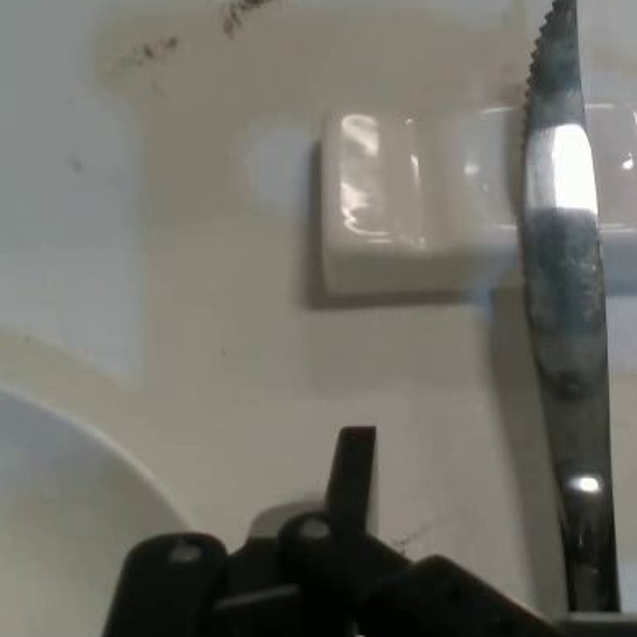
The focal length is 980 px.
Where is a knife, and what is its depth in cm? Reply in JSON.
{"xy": [559, 213], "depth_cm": 21.6}
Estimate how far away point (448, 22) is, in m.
0.258
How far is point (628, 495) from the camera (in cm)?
21.6
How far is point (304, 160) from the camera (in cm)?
24.1
